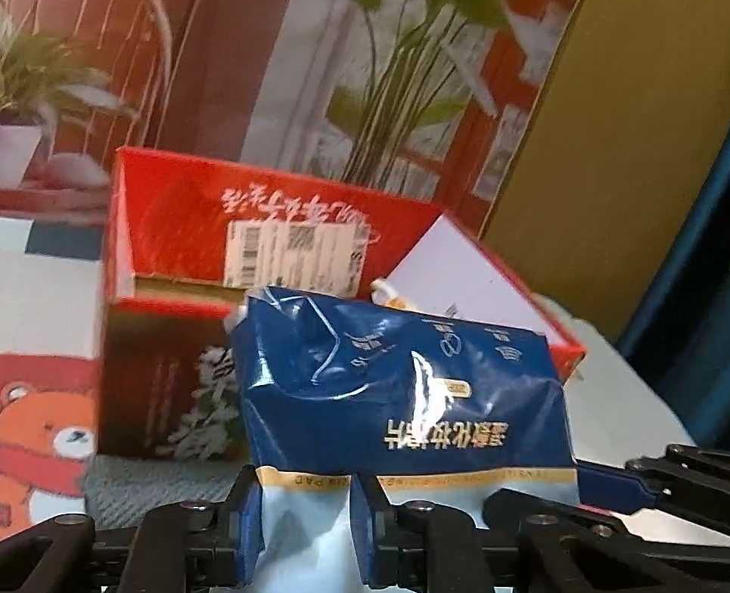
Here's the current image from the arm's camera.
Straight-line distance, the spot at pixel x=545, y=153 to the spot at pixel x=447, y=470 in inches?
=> 29.1 inches.
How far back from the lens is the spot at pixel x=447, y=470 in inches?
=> 6.3 inches.
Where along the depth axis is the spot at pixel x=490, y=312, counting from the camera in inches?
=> 17.3 inches.
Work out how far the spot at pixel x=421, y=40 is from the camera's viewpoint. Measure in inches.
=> 26.7 inches.
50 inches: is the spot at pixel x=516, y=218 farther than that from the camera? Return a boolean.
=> False
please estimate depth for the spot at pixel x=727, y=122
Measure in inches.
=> 27.3 inches.
